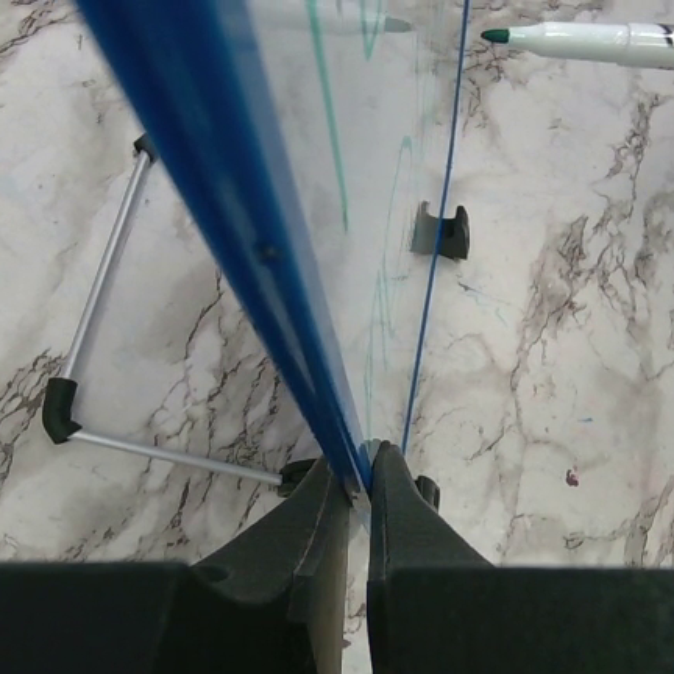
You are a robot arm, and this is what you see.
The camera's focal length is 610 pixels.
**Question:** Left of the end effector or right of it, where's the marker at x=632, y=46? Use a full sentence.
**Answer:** Aligning the TCP with the marker at x=632, y=46 requires a shift to the right.

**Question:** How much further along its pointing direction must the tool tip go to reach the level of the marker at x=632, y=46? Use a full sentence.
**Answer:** Along the gripper's pointing direction, the marker at x=632, y=46 lies ahead of the fingertips by 7.9 centimetres.

